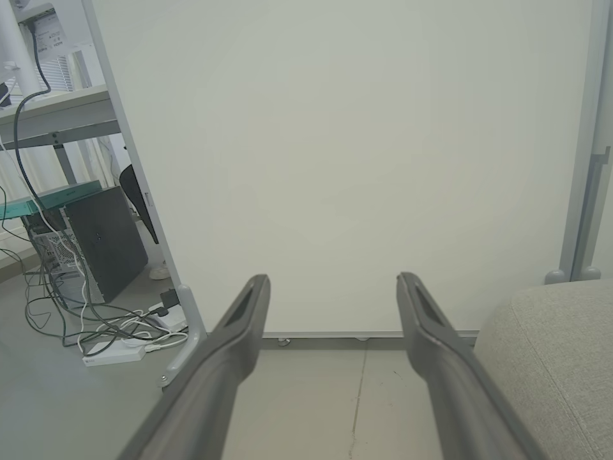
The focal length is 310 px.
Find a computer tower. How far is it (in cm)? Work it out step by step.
Pixel: (95, 221)
Endpoints: (71, 202), (108, 302)
Apparent span = √((108 - 71)² + (302 - 202)²) = 107 px
True span ≈ 44.8 cm
Distance = focal length × true span / apparent span = 310 × 44.8 / 107 = 129.8 cm
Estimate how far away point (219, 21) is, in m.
0.597
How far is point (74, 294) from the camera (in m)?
1.277
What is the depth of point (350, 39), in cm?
58.2
